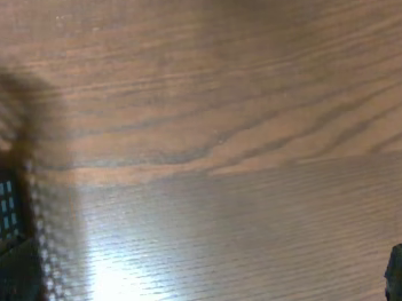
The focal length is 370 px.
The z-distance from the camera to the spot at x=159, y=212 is 31.7 cm.
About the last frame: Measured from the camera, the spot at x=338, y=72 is 32.2 cm away.
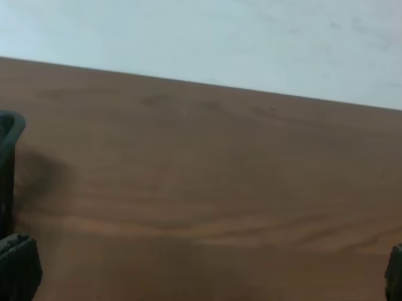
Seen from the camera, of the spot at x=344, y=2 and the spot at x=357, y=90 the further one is the spot at x=357, y=90.
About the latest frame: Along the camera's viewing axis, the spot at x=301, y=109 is 60.5 cm out.
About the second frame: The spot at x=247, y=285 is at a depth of 30.2 cm.
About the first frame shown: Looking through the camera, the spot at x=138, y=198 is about 31.6 cm away.
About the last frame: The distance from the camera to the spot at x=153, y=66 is 59.5 cm.
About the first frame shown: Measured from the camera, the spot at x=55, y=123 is 31.1 cm away.
